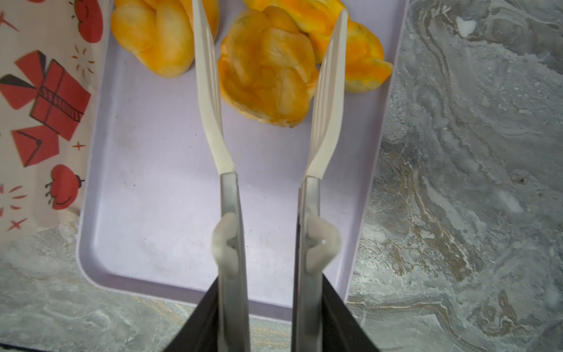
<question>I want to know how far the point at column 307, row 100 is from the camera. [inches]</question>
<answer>6.6 inches</answer>
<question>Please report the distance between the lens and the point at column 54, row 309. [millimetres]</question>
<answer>207 millimetres</answer>
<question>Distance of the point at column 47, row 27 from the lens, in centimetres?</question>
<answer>14.6 centimetres</answer>
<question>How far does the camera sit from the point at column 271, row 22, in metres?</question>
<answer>0.158 metres</answer>
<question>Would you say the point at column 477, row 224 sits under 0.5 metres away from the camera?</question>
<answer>Yes</answer>
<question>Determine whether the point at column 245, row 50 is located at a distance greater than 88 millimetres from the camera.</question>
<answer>Yes</answer>
